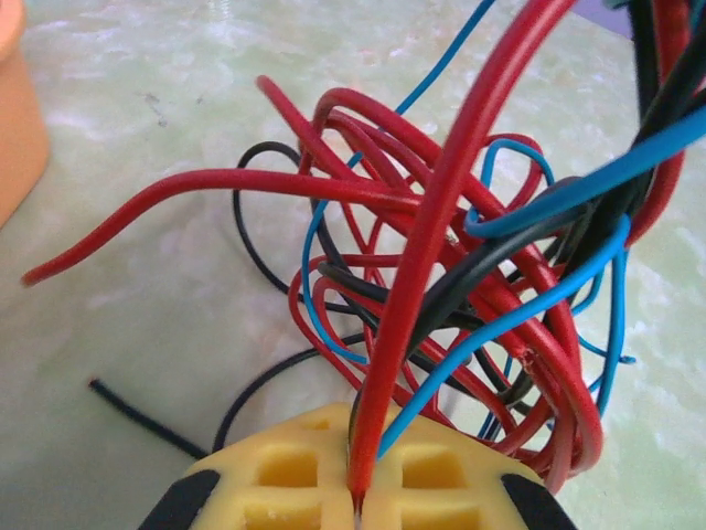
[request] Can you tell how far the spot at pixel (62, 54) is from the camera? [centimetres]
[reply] 22.4 centimetres.
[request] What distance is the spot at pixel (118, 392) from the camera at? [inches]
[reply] 5.6 inches.
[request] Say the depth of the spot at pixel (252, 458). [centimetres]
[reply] 6.6 centimetres.
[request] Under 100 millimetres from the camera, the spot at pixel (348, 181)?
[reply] Yes.
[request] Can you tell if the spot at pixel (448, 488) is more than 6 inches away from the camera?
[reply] No.
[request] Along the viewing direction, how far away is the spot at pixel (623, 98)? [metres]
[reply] 0.327 metres.
